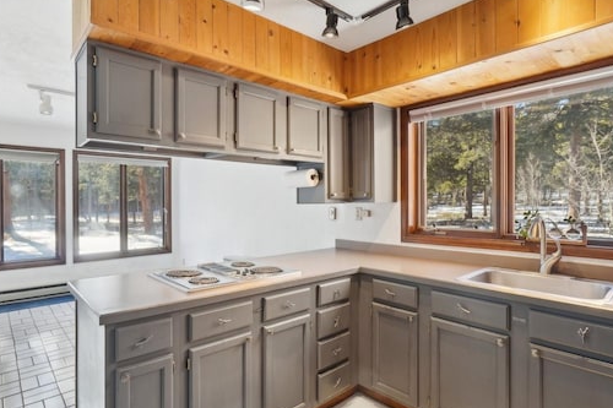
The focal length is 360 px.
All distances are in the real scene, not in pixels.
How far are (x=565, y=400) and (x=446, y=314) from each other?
0.60m

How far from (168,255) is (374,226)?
4.13m

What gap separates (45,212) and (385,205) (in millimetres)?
4754

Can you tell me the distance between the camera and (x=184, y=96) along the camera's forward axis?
2029mm

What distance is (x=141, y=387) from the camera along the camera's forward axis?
1484 mm

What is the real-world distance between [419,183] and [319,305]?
1456 mm

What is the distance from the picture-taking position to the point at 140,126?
1848 millimetres

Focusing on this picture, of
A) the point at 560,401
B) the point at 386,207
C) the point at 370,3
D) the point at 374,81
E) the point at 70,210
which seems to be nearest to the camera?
the point at 560,401

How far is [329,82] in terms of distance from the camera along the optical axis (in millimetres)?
2758

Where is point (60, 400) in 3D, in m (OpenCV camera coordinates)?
(-1.75, 1.40, 2.41)

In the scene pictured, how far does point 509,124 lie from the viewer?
2.66 m

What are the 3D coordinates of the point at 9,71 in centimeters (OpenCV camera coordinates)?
(-248, -111, 281)

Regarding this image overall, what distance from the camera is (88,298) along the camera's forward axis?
1.56 metres

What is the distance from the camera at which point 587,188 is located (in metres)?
2.36

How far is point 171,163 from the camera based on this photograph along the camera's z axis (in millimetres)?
6040

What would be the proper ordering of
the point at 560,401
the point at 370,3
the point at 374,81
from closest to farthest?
the point at 560,401 → the point at 370,3 → the point at 374,81

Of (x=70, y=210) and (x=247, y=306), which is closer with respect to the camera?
(x=247, y=306)

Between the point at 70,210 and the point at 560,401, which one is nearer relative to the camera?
the point at 560,401

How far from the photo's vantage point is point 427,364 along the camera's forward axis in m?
2.22

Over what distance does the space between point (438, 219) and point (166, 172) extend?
15.1 ft

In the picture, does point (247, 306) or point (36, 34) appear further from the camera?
point (36, 34)

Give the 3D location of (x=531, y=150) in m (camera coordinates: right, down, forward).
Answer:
(1.51, -0.36, 2.59)

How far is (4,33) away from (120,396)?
2.42 m
